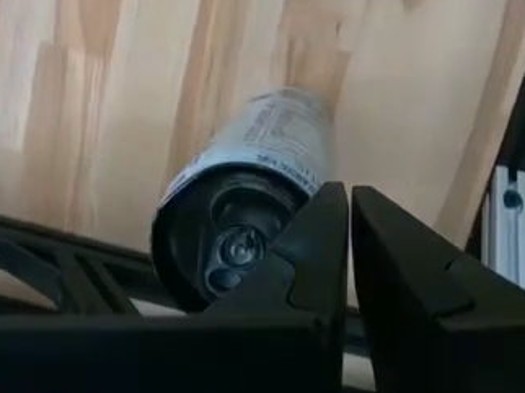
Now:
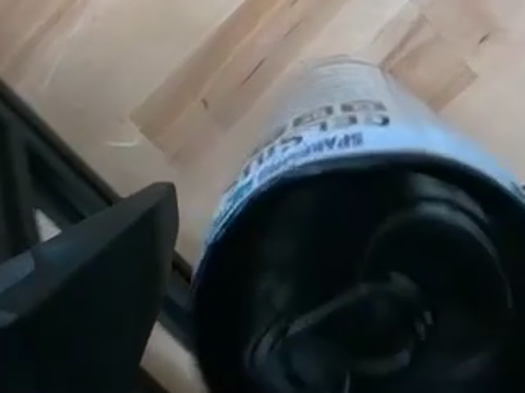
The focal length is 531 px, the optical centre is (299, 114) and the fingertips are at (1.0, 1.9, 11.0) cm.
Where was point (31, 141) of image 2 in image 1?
[105, 258]
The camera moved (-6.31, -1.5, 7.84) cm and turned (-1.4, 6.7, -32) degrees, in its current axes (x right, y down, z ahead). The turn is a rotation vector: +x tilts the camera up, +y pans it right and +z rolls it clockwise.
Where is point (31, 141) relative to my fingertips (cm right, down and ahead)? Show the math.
Same point in image 1: (105, 258)
Lens distortion: small
Corrected for the turn = (105, 258) rotated by (1.4, -6.7, 32) degrees = (-12, 104)
Disparity in x = -12 - 31 = -43 px
Pixels from centre = -12 - 299 = -311 px
Depth = (focal length × move right - pixels from centre × move ahead) / disparity = (531 × (-6.31) - (-311) × 7.84) / (-43) = (-3350.61 - (-2438.24)) / (-43) = -912.37 / (-43) = 21.2 cm
Right of the camera = (x - centre x) × depth / focal length = (31 - 299) × 21.2 / 531 = -10.7 cm
Down from the camera = (y - centre y) × depth / focal length = (141 - 114) × 21.2 / 531 = 1.1 cm
Offset = (right, down, depth) - fingertips = (-10.7, 1.1, 21.2) - (1.0, 1.9, 11.0) = (-11.7, -0.8, 10.2) cm
Would closing now pinch that exact spot? no
